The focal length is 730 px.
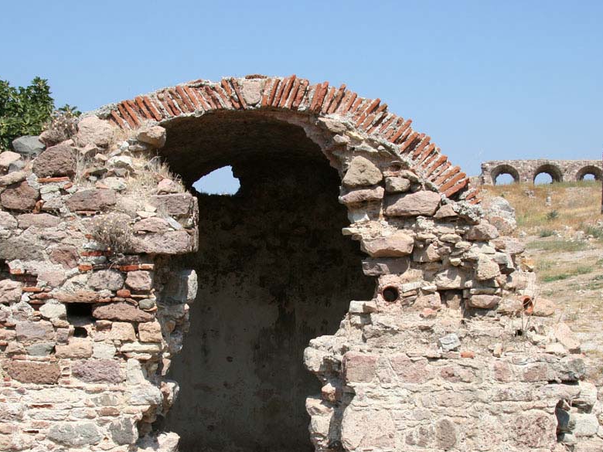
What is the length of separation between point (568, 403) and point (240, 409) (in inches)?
192

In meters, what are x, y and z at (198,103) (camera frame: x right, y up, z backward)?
(-0.81, 0.96, -5.76)

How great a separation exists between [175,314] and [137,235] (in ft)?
2.90

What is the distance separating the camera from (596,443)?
5638 mm

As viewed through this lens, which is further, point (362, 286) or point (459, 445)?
point (362, 286)

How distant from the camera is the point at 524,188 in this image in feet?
102

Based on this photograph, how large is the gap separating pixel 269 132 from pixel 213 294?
313cm

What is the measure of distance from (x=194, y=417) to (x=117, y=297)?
4478mm

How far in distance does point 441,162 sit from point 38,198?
308cm

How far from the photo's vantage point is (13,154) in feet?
18.3

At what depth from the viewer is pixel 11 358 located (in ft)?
17.3

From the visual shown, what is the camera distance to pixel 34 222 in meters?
5.43

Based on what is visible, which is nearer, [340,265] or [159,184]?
[159,184]

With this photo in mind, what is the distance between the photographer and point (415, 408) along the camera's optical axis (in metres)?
5.39

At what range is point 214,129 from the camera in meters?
6.65

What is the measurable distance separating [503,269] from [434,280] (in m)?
0.53

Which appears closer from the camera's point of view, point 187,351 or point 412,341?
point 412,341

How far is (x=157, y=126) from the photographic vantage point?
5.70m

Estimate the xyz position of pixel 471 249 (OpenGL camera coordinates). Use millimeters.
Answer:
(1296, -185, -5593)

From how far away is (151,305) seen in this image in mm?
5437

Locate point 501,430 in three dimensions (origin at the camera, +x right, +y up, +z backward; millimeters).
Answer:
(1478, -1516, -5366)
